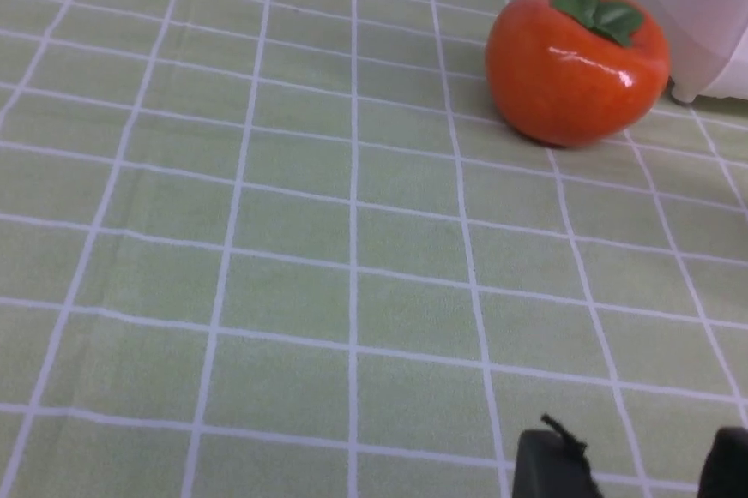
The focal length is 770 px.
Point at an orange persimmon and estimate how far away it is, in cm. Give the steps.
Pixel: (576, 42)
Endpoints: (485, 71), (668, 57)
Size in pixels = sqrt((668 - 485)^2 + (71 - 57)^2) = 184 px
Real size ≈ 8.3 cm
Depth = focal length * real size / size in pixels = 770 * 8.3 / 184 = 34.7 cm
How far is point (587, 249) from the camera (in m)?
0.332
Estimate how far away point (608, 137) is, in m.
0.398
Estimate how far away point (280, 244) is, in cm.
29.7
